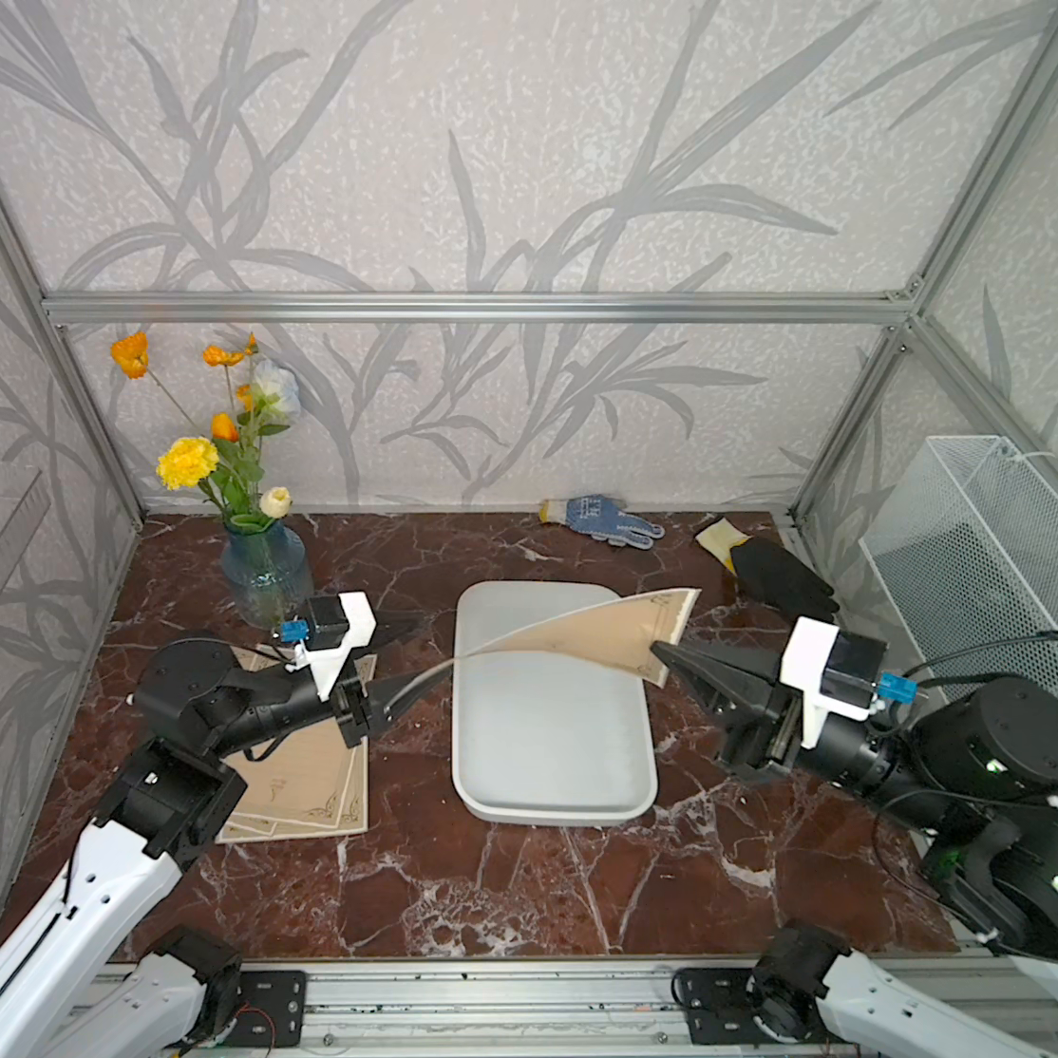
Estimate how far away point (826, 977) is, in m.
0.64
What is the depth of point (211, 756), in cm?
50.9
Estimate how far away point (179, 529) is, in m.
1.22
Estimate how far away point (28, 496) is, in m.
0.75
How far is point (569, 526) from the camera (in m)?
1.20
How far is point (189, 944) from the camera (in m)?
0.68
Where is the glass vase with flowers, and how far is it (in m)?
(268, 576), 0.994 m
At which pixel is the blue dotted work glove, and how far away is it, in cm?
(599, 517), 120.6 cm
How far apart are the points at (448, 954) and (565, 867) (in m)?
0.17
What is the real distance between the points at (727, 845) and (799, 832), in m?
0.10
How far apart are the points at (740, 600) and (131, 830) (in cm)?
94.4
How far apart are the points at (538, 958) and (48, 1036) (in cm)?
52.4
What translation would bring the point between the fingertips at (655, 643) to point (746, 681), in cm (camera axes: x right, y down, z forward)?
4.6, 2.0, -3.9
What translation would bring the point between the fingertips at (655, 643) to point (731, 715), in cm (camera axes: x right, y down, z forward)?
4.8, 4.8, -1.3
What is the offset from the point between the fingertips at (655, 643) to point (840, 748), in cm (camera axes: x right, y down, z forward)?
10.0, 6.1, -4.9
